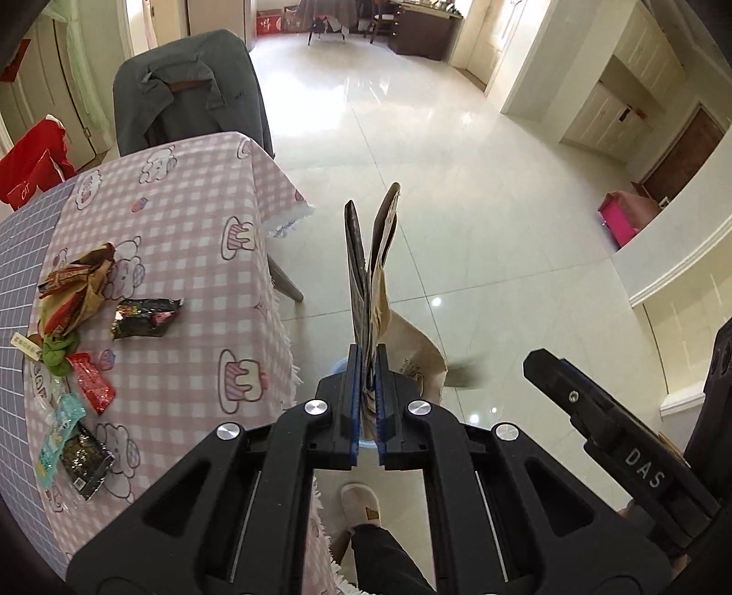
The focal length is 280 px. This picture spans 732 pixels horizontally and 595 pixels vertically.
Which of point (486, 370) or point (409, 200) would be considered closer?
point (486, 370)

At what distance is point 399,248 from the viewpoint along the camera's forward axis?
117.5cm

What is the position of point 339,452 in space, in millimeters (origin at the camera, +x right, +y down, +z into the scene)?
(-8, 46, 66)

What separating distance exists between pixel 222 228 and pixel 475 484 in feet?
0.983

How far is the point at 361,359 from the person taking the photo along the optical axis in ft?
0.352

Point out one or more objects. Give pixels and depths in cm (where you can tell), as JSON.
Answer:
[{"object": "pink box", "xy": [622, 220]}, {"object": "flattened brown cardboard box", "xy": [374, 265], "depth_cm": 11.8}, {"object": "grey jacket", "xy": [182, 86], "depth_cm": 60.5}, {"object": "pink checked cloth", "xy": [191, 206], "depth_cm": 27.4}]

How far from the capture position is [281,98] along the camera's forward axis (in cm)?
169.0

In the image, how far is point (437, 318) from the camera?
1.049m

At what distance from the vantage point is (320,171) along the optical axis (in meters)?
1.332

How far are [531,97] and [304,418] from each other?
3.142 metres

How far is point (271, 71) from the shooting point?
6.407 ft

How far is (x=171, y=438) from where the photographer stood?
0.168 metres

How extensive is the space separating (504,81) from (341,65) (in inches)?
62.23

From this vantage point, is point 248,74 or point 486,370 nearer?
point 248,74

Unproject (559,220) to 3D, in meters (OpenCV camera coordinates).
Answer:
(1.237, -0.400, 1.480)

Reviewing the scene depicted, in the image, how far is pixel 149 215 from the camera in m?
0.260

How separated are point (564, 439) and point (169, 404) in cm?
137.0

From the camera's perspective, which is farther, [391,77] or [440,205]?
[391,77]
